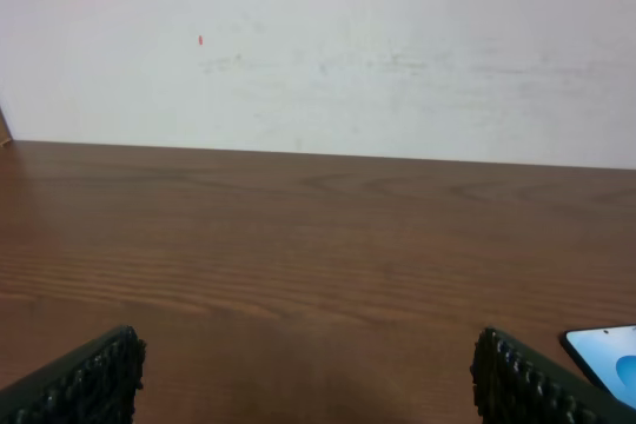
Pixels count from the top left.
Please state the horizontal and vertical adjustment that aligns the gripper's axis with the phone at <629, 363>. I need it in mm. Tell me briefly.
Move 235mm to the right and 150mm down.
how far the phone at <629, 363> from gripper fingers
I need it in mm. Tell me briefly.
My estimate: 308mm.
